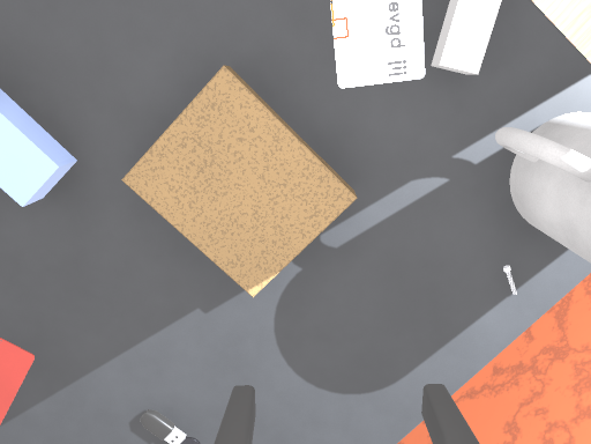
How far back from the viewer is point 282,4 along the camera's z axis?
29.5cm

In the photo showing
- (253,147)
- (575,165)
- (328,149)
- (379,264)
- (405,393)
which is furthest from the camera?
(405,393)

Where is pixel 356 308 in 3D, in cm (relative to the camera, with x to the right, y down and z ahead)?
(4.3, 6.1, 34.9)

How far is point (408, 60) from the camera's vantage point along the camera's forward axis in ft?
0.99

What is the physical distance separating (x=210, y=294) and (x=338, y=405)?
12.9 centimetres

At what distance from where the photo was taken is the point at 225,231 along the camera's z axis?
12.23 inches

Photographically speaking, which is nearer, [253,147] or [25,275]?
[253,147]

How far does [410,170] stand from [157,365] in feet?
0.76

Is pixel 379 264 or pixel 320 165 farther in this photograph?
pixel 379 264

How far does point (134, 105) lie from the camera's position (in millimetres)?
313

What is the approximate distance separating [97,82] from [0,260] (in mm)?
145

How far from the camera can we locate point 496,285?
0.34 m

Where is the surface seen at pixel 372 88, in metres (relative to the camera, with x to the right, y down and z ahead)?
(0.048, -0.083, 0.307)

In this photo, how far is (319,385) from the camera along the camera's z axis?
0.37 m

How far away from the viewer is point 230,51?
0.30 m

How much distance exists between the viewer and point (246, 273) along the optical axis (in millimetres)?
318

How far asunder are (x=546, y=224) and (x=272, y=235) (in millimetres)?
161
